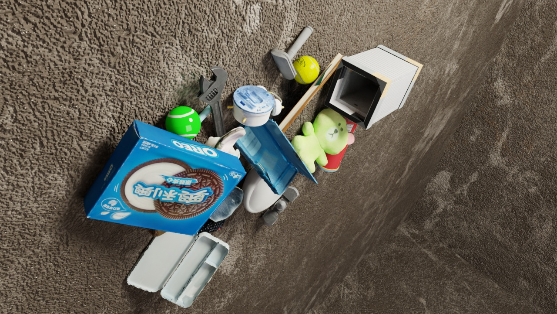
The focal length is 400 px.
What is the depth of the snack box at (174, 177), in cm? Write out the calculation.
Endpoints: (105, 164), (219, 205)
Actual size ≈ 23.1 cm
Size in pixels = √((219 - 105)² + (205 - 164)²) = 121 px
Depth = focal length × actual size / size in pixels = 400 × 23.1 / 121 = 76.4 cm
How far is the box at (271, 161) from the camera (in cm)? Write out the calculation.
Endpoints: (241, 125), (316, 183)
Actual size ≈ 22.8 cm
Size in pixels = √((316 - 241)² + (183 - 125)²) = 95 px
Depth = focal length × actual size / size in pixels = 400 × 22.8 / 95 = 96.0 cm
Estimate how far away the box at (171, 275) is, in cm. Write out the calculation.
Endpoints: (208, 232), (163, 298)
Actual size ≈ 19.9 cm
Size in pixels = √((208 - 163)² + (298 - 232)²) = 80 px
Depth = focal length × actual size / size in pixels = 400 × 19.9 / 80 = 99.5 cm
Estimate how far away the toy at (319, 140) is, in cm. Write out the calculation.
Endpoints: (298, 155), (346, 121)
Actual size ≈ 17.3 cm
Size in pixels = √((346 - 298)² + (155 - 121)²) = 59 px
Depth = focal length × actual size / size in pixels = 400 × 17.3 / 59 = 117.3 cm
